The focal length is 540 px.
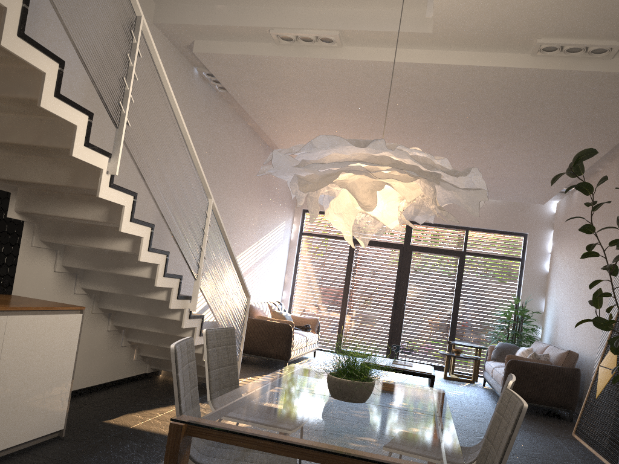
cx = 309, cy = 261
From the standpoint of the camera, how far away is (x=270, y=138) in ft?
26.8

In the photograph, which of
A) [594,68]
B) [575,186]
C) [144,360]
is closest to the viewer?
[594,68]

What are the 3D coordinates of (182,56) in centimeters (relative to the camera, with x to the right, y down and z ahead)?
(-137, -223, 581)

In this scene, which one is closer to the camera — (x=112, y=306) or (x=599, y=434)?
(x=112, y=306)

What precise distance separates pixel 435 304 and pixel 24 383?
28.6ft

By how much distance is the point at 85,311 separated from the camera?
15.4ft

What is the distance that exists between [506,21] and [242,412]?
3784 millimetres

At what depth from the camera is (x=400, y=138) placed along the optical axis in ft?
23.7

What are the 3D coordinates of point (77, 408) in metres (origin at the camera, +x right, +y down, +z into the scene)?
(-1.89, 1.20, 4.34)

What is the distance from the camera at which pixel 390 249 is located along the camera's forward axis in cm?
1108

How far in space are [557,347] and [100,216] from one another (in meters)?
6.68

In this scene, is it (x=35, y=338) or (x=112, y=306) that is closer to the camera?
(x=35, y=338)

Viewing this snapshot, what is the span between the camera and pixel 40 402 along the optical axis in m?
3.36

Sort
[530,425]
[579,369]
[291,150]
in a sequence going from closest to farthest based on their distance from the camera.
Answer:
[291,150]
[530,425]
[579,369]

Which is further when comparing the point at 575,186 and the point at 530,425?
the point at 530,425

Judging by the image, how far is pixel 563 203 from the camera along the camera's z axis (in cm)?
982

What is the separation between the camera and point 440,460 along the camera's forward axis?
180cm

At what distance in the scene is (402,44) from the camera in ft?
16.0

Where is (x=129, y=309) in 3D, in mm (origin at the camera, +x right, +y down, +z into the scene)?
(-1606, 429, 4765)

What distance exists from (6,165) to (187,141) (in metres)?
1.26

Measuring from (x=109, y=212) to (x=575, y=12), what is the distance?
3684mm

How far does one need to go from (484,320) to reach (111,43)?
30.0 feet

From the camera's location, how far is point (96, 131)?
4528 millimetres
